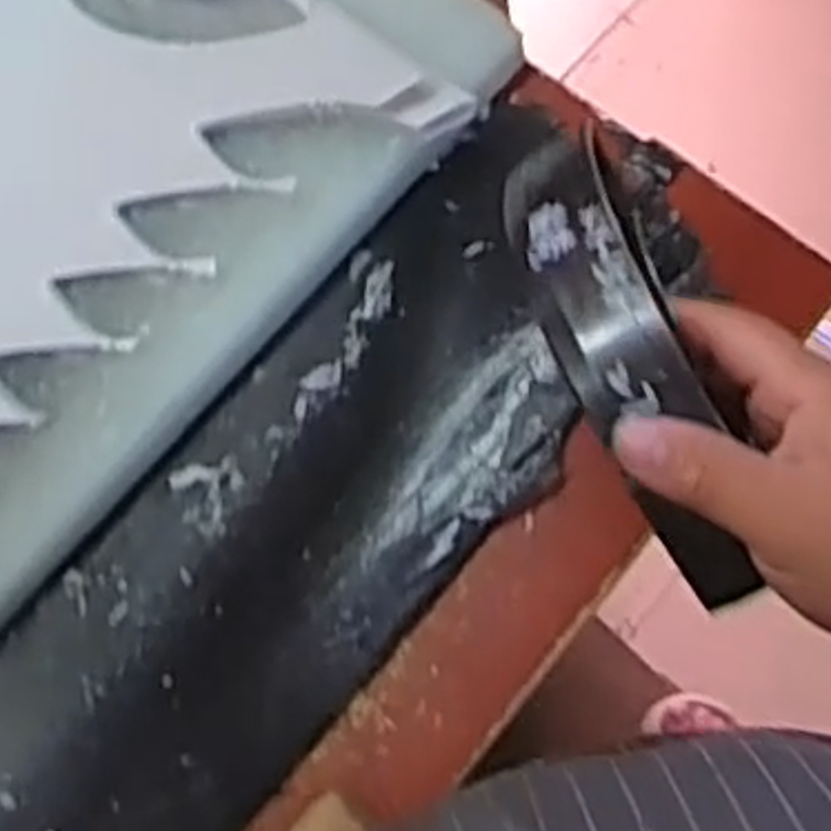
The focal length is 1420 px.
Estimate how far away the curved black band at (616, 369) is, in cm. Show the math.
Endpoints: (528, 154), (746, 597)
Physical size ≈ 15.2 cm
Size in pixels = √((746 − 528)² + (597 − 154)²) = 494 px
Distance from the camera = focal length × physical size / size in pixels = 1420 × 15.2 / 494 = 43.7 cm
